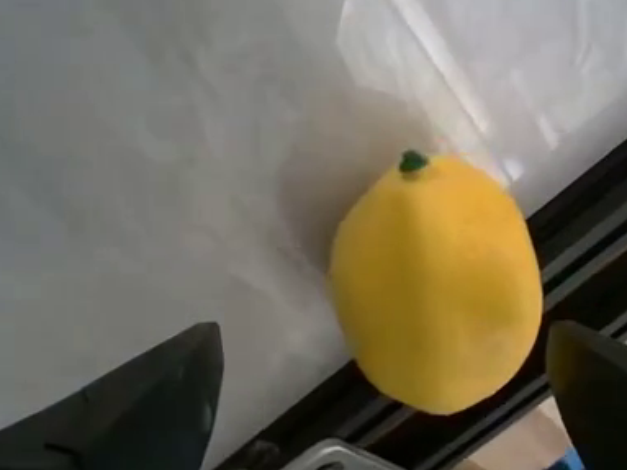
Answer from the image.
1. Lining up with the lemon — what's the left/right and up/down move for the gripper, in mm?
right by 8 mm, up by 16 mm
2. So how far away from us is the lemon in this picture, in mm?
~101 mm
